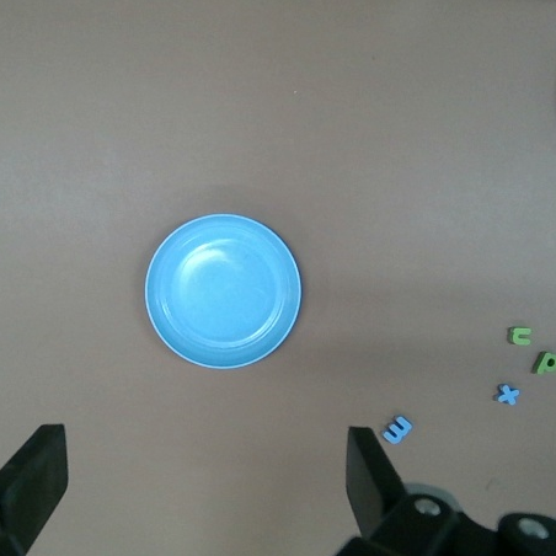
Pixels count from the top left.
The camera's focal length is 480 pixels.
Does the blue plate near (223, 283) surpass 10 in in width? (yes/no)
no
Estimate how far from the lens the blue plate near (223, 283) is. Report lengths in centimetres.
In camera coordinates, the blue plate near (223, 283) has a depth of 63.3 cm.
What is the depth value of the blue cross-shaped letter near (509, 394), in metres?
The camera sees the blue cross-shaped letter near (509, 394) at a depth of 0.648 m.
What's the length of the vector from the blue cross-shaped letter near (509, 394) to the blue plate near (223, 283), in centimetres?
The actual distance between the blue cross-shaped letter near (509, 394) and the blue plate near (223, 283) is close to 42.0 cm.
